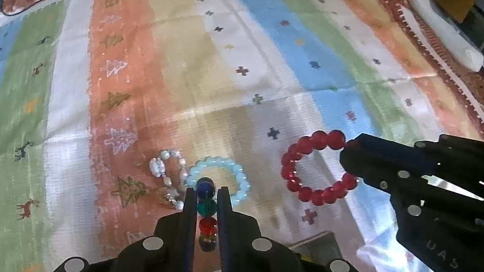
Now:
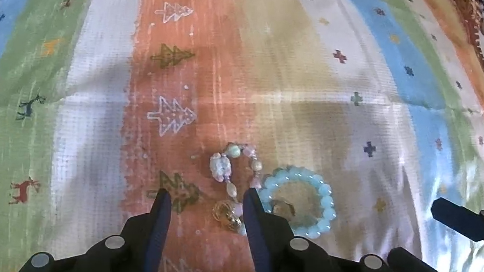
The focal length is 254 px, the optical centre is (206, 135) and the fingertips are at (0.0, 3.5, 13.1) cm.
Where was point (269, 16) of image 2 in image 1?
[184, 53]
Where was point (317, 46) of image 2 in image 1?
[223, 68]
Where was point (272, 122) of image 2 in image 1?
[190, 130]
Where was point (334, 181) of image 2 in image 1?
[244, 162]
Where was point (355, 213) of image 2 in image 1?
[269, 183]
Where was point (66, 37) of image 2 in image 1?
[40, 98]
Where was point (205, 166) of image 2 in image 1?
[147, 169]
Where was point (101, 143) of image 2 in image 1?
[76, 166]
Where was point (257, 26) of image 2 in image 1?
[175, 64]
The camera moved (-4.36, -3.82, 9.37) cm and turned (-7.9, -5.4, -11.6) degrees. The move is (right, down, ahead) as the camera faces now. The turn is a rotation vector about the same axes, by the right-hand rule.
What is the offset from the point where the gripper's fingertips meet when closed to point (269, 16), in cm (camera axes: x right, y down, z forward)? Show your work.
Match in image 1: (184, 53)
Lens distortion: too large to triangulate
Depth by eye ≈ 27.5 cm
Right of the camera ≈ 7.7 cm
Down from the camera ≈ -14.3 cm
From the fingertips = (right, down, depth) - fingertips = (7.7, -14.3, 27.5) - (0.0, 3.5, 13.1) = (7.7, -17.8, 14.4) cm
If I closed now, would that point be between the fingertips? no
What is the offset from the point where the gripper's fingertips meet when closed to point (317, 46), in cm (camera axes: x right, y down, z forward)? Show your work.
Match in image 1: (223, 68)
Lens distortion: too large to triangulate
Depth by eye ≈ 26.1 cm
Right of the camera ≈ 13.0 cm
Down from the camera ≈ -10.3 cm
From the fingertips = (right, down, depth) - fingertips = (13.0, -10.3, 26.1) - (0.0, 3.5, 13.1) = (13.0, -13.8, 13.0) cm
If I closed now, would that point be between the fingertips? no
